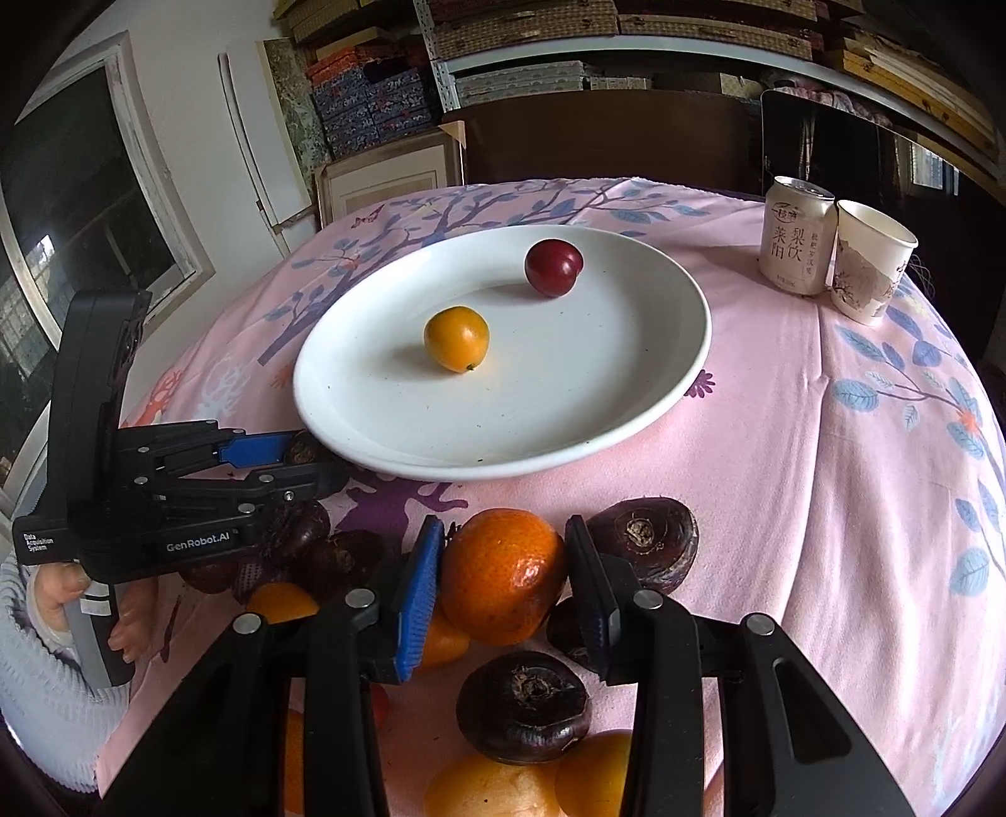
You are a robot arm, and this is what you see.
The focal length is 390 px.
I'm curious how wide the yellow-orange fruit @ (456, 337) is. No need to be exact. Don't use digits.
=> four centimetres
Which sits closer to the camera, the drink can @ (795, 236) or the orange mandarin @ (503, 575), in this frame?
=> the orange mandarin
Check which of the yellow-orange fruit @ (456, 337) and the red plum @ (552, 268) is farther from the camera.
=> the red plum
